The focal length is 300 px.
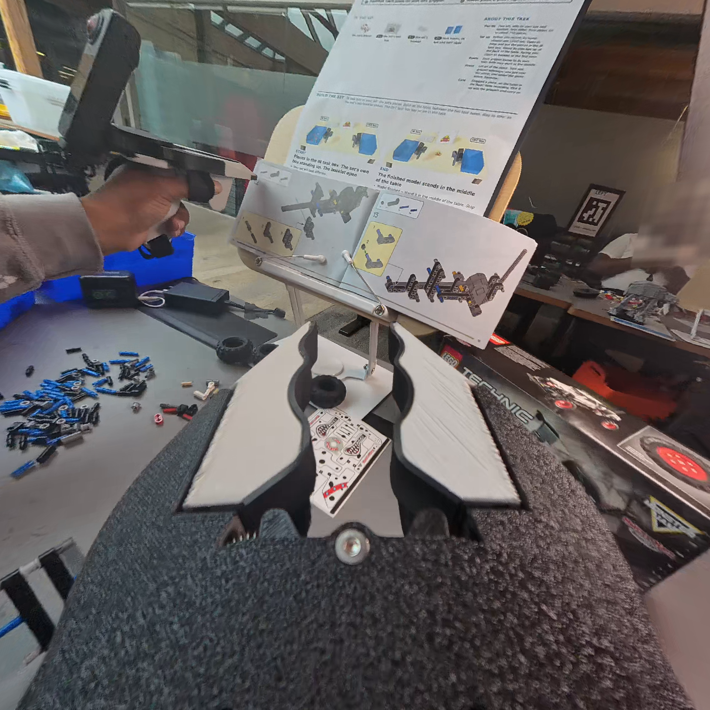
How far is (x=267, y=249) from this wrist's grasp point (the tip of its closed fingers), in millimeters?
321

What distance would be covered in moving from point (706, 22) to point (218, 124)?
5.619 metres

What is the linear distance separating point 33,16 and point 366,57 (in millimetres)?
7218

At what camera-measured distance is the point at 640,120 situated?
2.486m

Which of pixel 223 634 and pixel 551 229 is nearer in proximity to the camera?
pixel 223 634

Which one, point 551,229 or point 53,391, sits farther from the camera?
point 551,229

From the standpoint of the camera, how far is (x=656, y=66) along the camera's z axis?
240.4 centimetres

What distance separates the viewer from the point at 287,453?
0.237 ft

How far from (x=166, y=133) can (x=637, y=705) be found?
6.408 meters

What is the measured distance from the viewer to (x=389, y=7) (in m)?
0.385

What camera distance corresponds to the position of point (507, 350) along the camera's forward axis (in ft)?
1.181

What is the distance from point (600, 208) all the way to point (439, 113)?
2299 millimetres

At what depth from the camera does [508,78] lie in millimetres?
319

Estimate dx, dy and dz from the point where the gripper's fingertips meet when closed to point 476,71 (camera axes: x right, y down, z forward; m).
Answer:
(0.135, -0.301, 0.180)

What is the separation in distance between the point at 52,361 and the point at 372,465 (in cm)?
45.1

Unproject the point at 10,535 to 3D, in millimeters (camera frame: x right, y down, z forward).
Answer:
(-272, 143, 235)

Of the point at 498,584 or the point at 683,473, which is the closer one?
the point at 498,584

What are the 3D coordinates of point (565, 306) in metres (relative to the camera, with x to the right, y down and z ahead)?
(0.977, -0.224, 1.384)

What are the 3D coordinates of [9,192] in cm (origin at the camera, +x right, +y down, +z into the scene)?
(-239.2, -112.6, 206.4)

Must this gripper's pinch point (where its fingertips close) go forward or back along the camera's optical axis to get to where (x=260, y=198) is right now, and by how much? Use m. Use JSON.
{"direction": "forward", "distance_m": 0.269}

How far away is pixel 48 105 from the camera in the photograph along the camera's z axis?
2995 millimetres

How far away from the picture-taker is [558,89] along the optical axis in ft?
8.762

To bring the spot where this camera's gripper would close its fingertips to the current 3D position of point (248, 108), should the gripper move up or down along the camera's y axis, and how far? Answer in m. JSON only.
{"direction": "up", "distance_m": 3.339}

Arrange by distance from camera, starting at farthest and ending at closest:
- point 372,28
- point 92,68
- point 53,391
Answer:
1. point 372,28
2. point 53,391
3. point 92,68

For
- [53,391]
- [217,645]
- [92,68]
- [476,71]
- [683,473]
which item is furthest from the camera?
[53,391]

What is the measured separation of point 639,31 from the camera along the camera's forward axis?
2.349 metres

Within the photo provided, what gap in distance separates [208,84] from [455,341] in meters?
5.766
